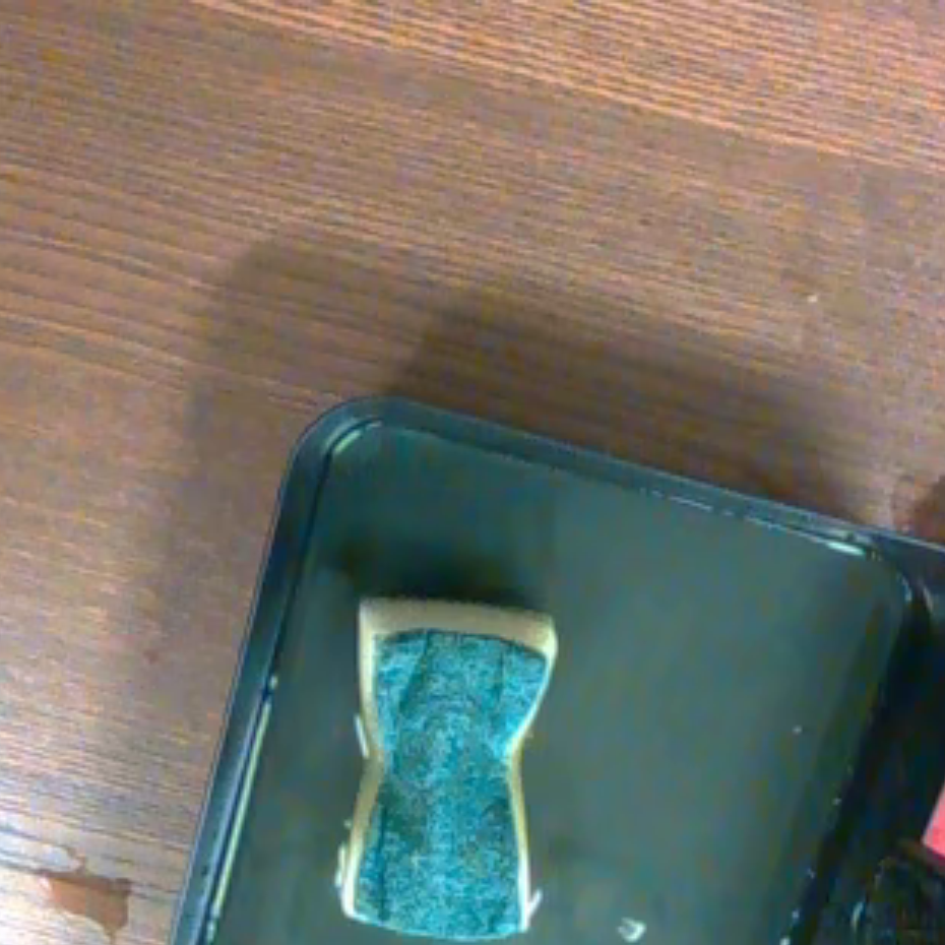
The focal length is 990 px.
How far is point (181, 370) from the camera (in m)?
0.291
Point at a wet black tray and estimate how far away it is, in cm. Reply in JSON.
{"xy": [745, 702], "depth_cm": 29.4}
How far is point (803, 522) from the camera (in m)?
0.274
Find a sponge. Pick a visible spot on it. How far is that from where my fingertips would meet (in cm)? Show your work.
Where the fingertips would meet: pixel (375, 901), depth ≈ 9.5 cm
Sponge: pixel (446, 766), depth ≈ 27.5 cm
Ahead = object depth - fingertip depth = 27.5 - 9.5 = 18.0 cm
Right of the fingertips ≈ 1.8 cm
Down from the fingertips ≈ 2.6 cm
Distance = √(ahead² + right² + down²) = √(18.0² + 1.8² + 2.6²) = 18.3 cm
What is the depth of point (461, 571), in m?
0.293
